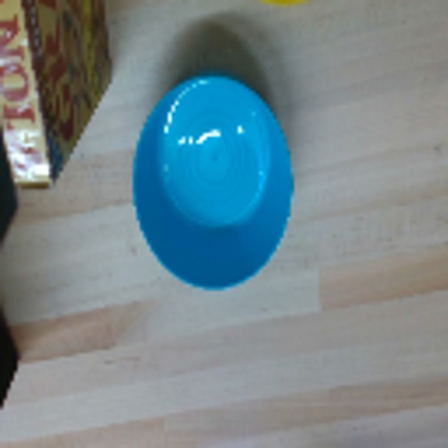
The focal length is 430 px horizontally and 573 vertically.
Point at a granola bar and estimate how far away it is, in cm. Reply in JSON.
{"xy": [50, 85], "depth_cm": 22.9}
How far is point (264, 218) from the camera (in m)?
0.346
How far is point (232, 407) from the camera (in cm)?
43.1
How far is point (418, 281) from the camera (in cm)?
39.0
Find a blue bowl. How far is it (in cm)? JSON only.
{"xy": [211, 183], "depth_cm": 35.3}
